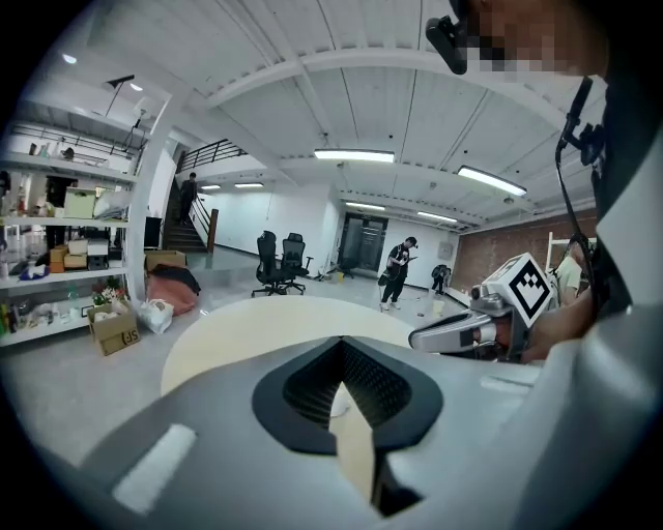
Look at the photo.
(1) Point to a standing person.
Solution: (397, 270)
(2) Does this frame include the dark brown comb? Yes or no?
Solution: no
